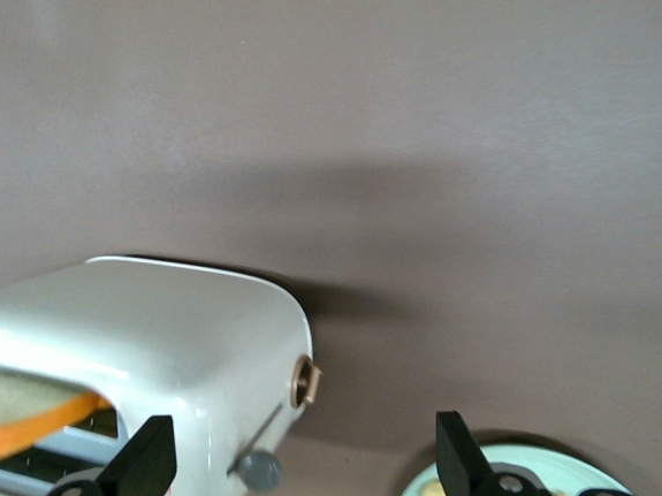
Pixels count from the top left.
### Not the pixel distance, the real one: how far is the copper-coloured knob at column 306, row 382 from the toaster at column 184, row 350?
12.0 cm.

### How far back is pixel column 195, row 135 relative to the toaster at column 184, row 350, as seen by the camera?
12.5 cm.

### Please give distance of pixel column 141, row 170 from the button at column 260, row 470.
27.1 cm.

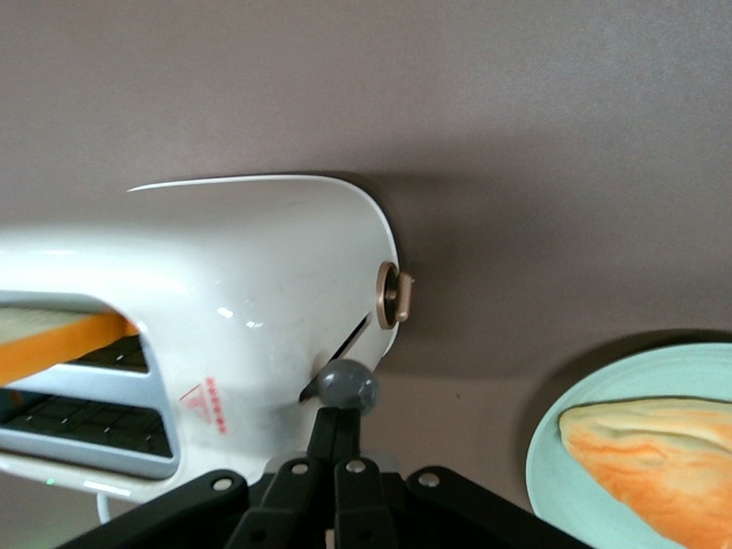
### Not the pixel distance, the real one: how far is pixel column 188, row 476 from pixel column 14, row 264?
10.7 cm.

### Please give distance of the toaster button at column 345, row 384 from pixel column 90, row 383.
11.5 cm.

